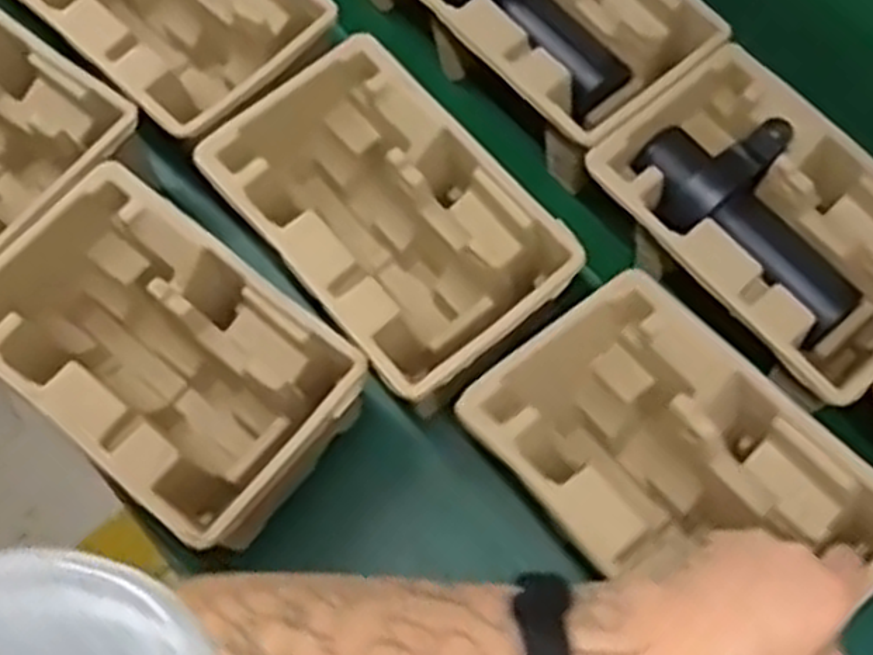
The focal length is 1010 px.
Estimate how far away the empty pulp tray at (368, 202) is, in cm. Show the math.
Edges: (277, 88), (506, 350)
Physical span ≈ 24.2 cm
Apparent span = sqrt((506 - 277)^2 + (350 - 88)^2) = 348 px
Depth = focal length * physical span / apparent span = 1010 * 24.2 / 348 = 70.2 cm
